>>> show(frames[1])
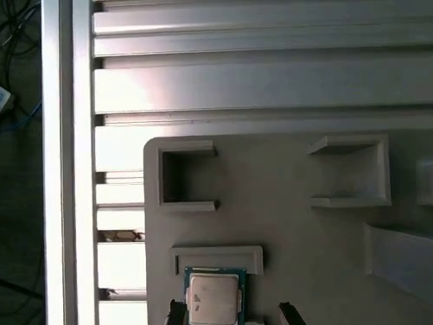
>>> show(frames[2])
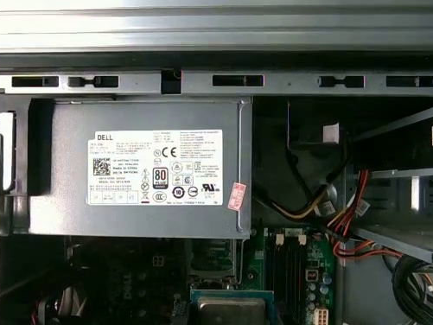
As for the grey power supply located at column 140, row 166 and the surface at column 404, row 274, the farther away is the surface at column 404, row 274.
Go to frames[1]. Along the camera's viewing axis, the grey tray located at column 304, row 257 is 218mm out.
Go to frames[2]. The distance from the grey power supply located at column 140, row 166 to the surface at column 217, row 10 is 235mm.
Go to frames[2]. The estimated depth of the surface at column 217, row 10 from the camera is 362mm.
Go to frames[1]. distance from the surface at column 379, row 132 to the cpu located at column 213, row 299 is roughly 152mm
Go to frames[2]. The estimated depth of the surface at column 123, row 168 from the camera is 195mm.
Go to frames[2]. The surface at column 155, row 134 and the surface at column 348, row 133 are 214mm apart.
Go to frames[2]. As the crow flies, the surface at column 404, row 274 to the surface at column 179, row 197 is 207mm.
